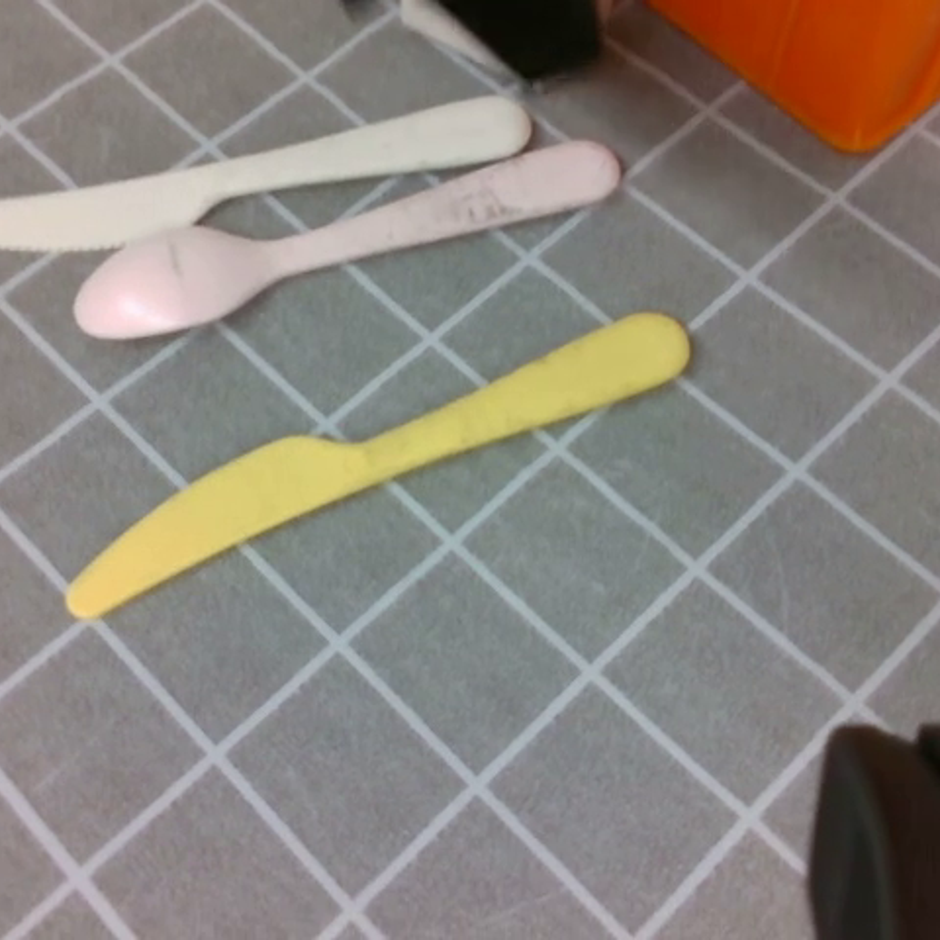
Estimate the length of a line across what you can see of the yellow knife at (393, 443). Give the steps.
Physical span ≈ 17.3 cm
Endpoints: (84, 571), (680, 325)
Span in the image = √((680 - 84)² + (571 - 325)²) = 645 px
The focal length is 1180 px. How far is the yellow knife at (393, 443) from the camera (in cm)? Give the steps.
Distance from the camera = focal length · physical span / span in the image = 1180 · 17.3 / 645 = 31.6 cm
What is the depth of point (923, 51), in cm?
32.9
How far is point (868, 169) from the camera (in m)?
0.361
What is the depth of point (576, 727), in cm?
28.8
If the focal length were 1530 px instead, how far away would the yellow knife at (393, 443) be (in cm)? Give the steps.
Distance from the camera = focal length · physical span / span in the image = 1530 · 17.3 / 645 = 41.0 cm
